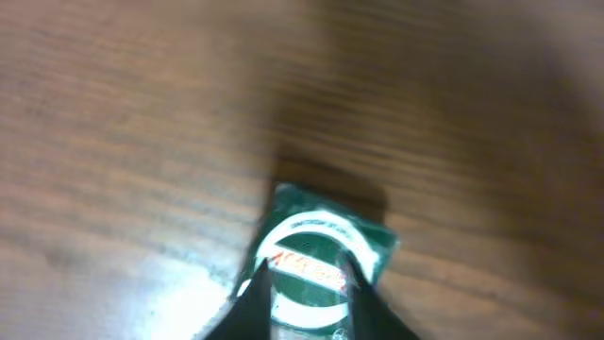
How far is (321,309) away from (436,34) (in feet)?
0.52

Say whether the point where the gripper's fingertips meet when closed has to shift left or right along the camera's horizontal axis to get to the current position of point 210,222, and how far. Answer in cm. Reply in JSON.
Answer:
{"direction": "left", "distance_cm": 4.6}

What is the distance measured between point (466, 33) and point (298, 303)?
17.1 centimetres

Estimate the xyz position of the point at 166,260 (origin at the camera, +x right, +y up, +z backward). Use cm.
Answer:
(-7.0, -4.8, -16.0)

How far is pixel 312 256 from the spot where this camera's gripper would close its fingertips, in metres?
0.04

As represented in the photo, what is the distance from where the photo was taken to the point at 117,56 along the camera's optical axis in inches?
6.12

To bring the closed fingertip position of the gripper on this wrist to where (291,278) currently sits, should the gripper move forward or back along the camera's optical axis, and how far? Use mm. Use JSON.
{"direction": "forward", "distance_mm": 42}

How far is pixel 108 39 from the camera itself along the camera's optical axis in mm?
155

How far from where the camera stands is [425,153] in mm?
172

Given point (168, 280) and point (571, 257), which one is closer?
point (168, 280)

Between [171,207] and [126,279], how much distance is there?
0.04 m

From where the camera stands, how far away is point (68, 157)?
0.15 meters

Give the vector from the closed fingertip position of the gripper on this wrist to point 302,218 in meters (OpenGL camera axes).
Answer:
(0.002, 0.012, -0.043)

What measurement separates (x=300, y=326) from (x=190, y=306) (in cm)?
6.2

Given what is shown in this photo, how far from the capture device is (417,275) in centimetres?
17.3

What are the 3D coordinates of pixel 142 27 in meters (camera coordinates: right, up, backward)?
(-0.081, 0.072, -0.156)

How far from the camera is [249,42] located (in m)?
0.16

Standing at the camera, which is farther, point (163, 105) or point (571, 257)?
point (571, 257)

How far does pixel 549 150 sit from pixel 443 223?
3.07 inches

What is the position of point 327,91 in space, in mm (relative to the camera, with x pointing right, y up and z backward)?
(15, 42, -166)

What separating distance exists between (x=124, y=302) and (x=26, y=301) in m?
0.05

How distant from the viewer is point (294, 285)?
0.450ft

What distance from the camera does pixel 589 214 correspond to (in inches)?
7.16

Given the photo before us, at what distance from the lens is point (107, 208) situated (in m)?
0.16
